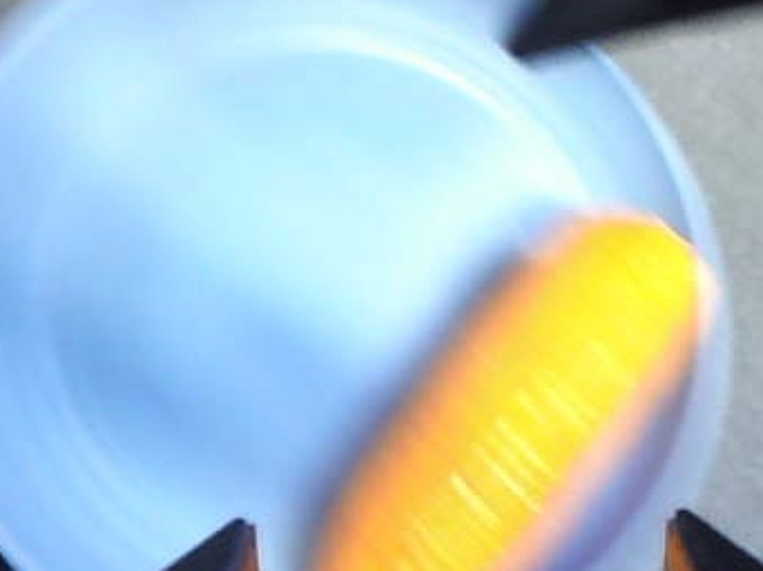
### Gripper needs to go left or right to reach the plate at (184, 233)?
left

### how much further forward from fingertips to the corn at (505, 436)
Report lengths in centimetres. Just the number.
12.7

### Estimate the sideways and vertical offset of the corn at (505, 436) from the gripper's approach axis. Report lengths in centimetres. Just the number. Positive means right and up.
0.9, -5.3

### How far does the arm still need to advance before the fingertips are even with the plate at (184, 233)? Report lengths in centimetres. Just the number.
15.7

